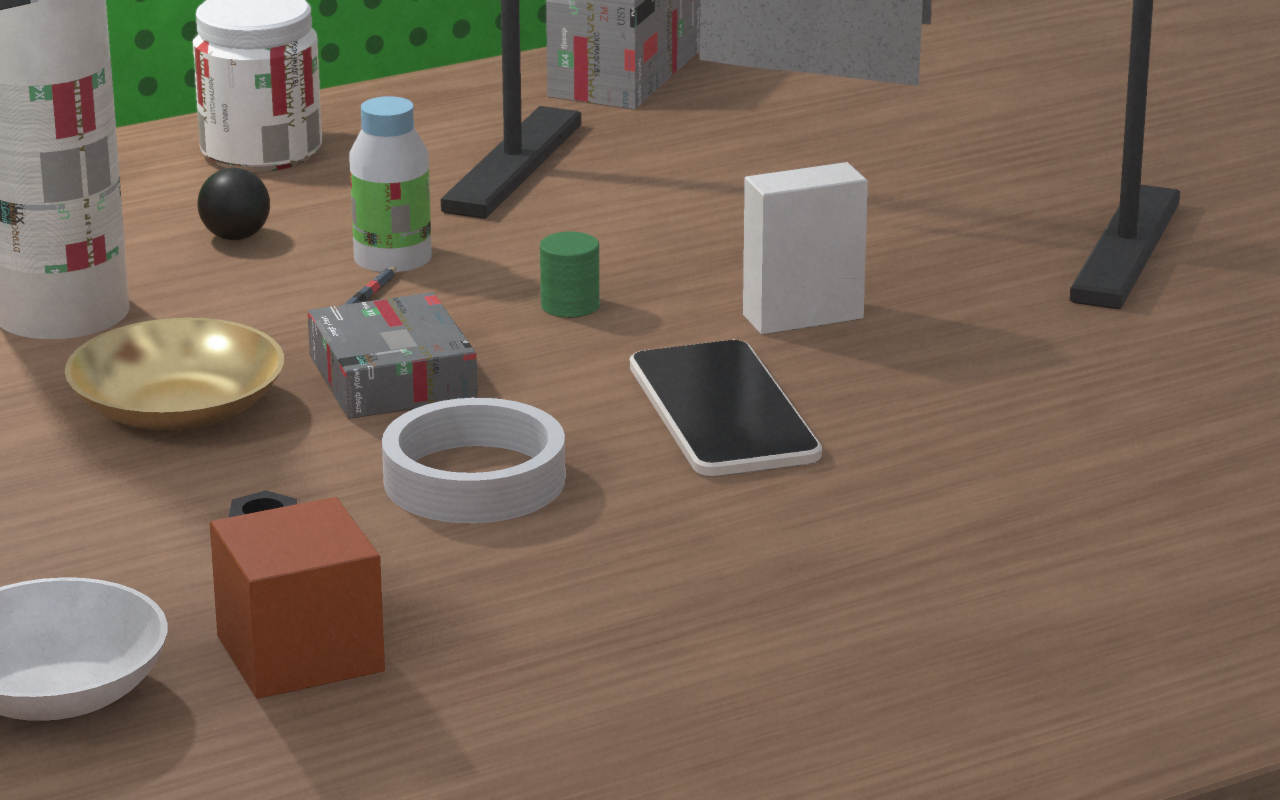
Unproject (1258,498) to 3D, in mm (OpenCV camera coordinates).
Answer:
(312, 50, 1679)

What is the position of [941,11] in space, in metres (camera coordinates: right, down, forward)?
(0.211, -0.271, 2.328)

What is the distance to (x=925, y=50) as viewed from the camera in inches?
88.90

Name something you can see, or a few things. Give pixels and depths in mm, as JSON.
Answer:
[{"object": "cylinder", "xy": [569, 274], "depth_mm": 1862}, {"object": "box", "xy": [804, 247], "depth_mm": 1838}]

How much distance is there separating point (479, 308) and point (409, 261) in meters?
0.07

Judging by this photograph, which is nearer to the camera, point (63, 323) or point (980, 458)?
point (980, 458)

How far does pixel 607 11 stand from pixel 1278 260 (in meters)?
0.47

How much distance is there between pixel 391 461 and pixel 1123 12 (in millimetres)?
857

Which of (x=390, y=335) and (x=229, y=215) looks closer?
(x=390, y=335)

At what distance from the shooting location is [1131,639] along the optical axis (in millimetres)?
1554

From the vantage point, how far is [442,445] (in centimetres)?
172.7

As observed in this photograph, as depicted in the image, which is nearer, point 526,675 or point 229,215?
point 526,675

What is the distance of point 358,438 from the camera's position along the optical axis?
68.55 inches

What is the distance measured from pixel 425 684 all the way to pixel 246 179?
1.714 ft

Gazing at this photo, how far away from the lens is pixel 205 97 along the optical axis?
6.741ft

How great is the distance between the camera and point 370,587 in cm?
150.7

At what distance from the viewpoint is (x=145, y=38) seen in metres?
2.51

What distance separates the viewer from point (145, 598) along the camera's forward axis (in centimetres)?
153.2
